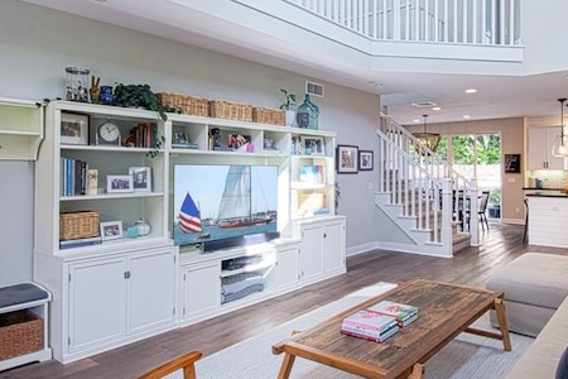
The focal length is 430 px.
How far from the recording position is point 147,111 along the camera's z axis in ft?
12.5

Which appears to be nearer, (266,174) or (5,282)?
(5,282)

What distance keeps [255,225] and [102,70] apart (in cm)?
215

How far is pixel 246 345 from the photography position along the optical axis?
3.50m

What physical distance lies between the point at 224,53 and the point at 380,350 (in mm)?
3808

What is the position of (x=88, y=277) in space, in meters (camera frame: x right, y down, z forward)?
(-1.45, 0.65, 3.40)

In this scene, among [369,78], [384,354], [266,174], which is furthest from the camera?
[369,78]

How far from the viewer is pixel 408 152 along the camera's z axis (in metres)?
7.77

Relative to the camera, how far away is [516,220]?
34.3ft

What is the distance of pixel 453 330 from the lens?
2486 mm

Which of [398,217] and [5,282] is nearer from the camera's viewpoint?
[5,282]

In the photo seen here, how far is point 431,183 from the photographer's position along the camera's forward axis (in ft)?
23.3

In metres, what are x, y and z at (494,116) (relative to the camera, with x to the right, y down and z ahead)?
(5.27, -1.82, 10.19)

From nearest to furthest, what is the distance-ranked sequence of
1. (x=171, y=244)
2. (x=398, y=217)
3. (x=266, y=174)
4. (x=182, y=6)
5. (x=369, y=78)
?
1. (x=182, y=6)
2. (x=171, y=244)
3. (x=266, y=174)
4. (x=369, y=78)
5. (x=398, y=217)

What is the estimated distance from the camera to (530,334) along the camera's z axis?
337cm

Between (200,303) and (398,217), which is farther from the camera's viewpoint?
(398,217)

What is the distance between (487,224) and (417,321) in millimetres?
7810

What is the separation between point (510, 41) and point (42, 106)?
5.52 meters

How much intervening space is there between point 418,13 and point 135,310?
15.6 feet

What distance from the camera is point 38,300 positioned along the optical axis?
3272mm

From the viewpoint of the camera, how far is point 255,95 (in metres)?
5.35

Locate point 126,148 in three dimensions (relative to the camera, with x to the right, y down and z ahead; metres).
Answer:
(-1.32, -0.36, 3.74)

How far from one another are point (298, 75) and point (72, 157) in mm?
3167
